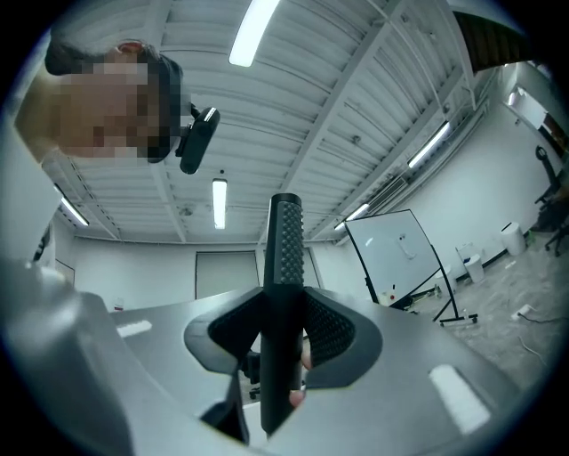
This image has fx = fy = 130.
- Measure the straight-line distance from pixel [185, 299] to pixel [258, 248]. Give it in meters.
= 2.224
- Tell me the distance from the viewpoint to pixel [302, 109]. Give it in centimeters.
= 130.3
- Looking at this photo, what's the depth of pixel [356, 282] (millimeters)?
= 4077
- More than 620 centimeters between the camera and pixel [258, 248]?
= No
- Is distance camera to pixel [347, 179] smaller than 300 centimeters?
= Yes
